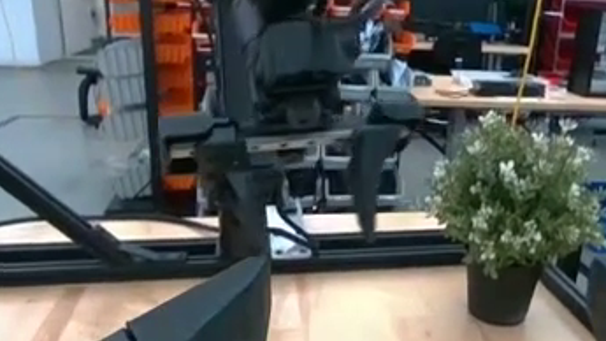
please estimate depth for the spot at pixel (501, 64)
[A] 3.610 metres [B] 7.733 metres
A
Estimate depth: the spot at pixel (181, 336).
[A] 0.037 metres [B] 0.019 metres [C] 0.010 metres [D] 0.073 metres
D
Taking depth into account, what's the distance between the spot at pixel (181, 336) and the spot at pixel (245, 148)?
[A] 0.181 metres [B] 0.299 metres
B
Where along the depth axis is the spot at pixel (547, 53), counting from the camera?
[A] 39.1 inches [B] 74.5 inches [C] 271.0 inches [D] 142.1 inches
D
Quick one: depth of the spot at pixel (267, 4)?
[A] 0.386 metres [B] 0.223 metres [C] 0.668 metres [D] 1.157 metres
A
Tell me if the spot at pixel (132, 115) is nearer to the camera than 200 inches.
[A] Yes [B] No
A
